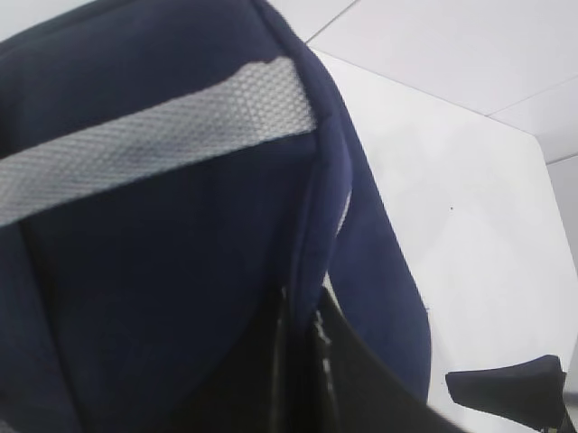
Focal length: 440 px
**Question:** Please tell me the depth of point (411, 45) as seen from the camera.
**Answer:** 51.8 cm

**Question:** Camera-to-point (512, 151) range?
**Answer:** 76.2 cm

**Question:** Estimate the camera's range to point (436, 409).
**Answer:** 45.6 cm

**Question:** What's nearer the camera in this picture, point (204, 415) or point (389, 37)?
**Answer:** point (204, 415)

**Question:** Does point (431, 211) fall at a range of less than 20 cm from the camera?
**Answer:** no

**Question:** Estimate the camera's range to point (321, 288).
**Answer:** 10.8 cm

